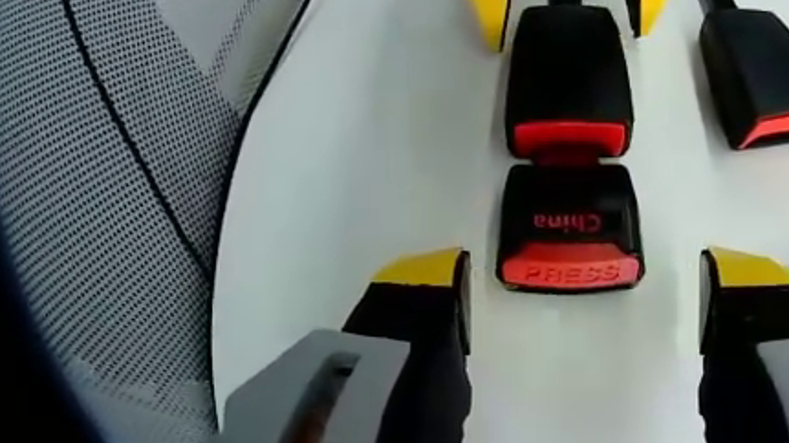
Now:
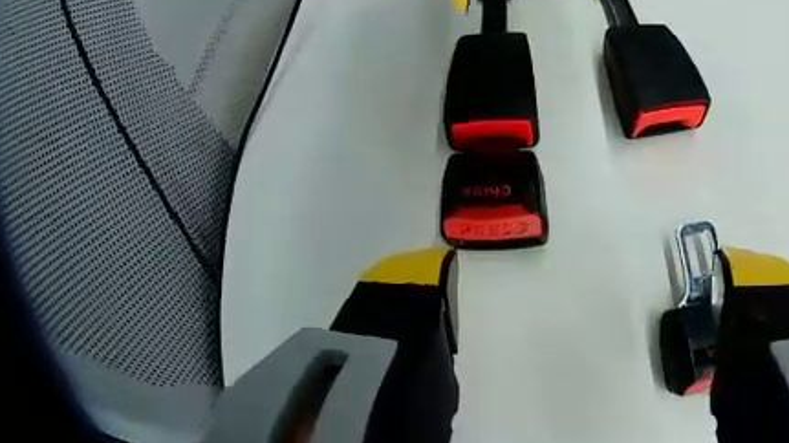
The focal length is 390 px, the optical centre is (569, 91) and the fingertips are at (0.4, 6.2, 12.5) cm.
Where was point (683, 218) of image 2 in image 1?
out of view
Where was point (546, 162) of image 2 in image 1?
[633, 176]
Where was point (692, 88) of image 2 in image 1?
out of view
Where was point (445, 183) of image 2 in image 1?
[506, 203]
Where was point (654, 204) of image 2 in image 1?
[760, 230]
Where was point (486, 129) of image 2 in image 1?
[562, 132]
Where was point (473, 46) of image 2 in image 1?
[540, 22]
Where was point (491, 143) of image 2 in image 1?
[568, 151]
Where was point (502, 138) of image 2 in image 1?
[583, 145]
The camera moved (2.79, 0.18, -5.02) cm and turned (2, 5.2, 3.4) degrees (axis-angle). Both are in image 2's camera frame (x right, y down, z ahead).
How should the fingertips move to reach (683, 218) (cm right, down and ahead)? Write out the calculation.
In image 1: out of view, so can't triangulate
Depth by eye ≈ 19.8 cm
Right of the camera ≈ 6.2 cm
Down from the camera ≈ 7.0 cm
Offset = (right, down, depth) - fingertips = (6.2, 7.0, 19.8) - (0.4, 6.2, 12.5) = (5.8, 0.8, 7.3) cm
Is that point where the fingertips would close? no
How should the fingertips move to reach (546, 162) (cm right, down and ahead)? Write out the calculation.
In image 1: (633, 176)
Lens distortion: small
Corrected for the turn = (633, 176) rotated by (-2, -5.2, -3.4) degrees = (603, 186)
Parallax in x = 603 - 546 = 57 px
Pixels from centre = 603 - 569 = 34 px
Depth = (focal length × move right - pixels from centre × move ahead) / parallax = (390 × 2.79 - 34 × (-5.02)) / 57 = (1088.1 - (-170.68)) / 57 = 1258.78 / 57 = 22.1 cm
Right of the camera = (x - centre x) × depth / focal length = (546 - 569) × 22.1 / 390 = -1.3 cm
Down from the camera = (y - centre y) × depth / focal length = (162 - 91) × 22.1 / 390 = 4.0 cm
Offset = (right, down, depth) - fingertips = (-1.3, 4.0, 22.1) - (0.4, 6.2, 12.5) = (-1.7, -2.2, 9.6) cm
Is that point where the fingertips would close? no
